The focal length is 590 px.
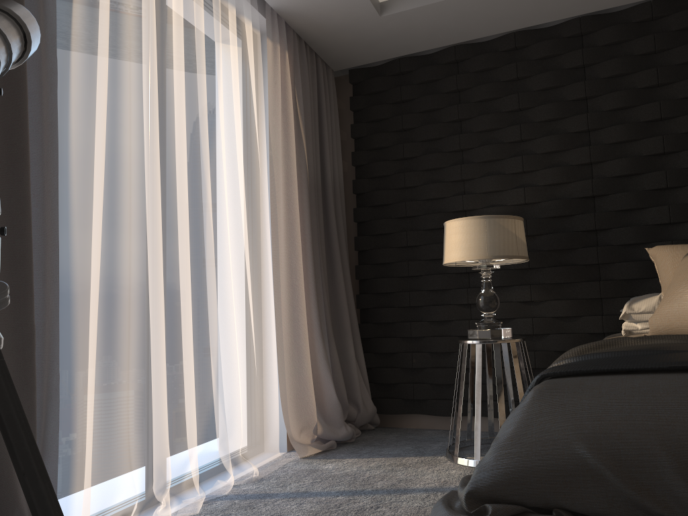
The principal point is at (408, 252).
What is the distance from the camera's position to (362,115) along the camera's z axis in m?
4.15

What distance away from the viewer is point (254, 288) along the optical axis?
307 centimetres

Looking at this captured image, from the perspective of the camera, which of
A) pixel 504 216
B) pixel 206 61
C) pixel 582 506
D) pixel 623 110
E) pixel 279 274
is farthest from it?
pixel 623 110

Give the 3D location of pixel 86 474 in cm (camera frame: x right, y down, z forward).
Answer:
(-102, 70, 186)

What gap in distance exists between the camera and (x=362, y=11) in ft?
11.2

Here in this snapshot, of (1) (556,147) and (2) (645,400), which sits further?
(1) (556,147)

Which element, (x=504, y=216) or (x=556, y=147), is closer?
(x=504, y=216)

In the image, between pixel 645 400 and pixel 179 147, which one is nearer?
pixel 645 400

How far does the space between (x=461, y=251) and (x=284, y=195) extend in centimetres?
108

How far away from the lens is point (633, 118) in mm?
3427

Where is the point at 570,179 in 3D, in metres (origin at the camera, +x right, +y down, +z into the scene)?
(0.96, -0.44, 3.52)

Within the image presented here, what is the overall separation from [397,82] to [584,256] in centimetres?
174

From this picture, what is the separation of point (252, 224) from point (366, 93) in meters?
1.53

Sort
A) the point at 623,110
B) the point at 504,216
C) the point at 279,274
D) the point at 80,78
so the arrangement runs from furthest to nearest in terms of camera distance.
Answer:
1. the point at 623,110
2. the point at 279,274
3. the point at 504,216
4. the point at 80,78

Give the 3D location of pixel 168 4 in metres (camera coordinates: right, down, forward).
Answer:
(-0.98, -1.01, 2.42)

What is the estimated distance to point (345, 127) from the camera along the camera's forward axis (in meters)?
4.28

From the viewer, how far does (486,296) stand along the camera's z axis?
313 cm

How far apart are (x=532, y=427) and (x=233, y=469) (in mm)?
1883

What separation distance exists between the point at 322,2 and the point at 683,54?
6.71 ft

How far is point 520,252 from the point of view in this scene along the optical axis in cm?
304

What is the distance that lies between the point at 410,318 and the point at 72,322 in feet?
7.60

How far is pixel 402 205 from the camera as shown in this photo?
395 centimetres

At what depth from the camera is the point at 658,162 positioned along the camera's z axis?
3.36m
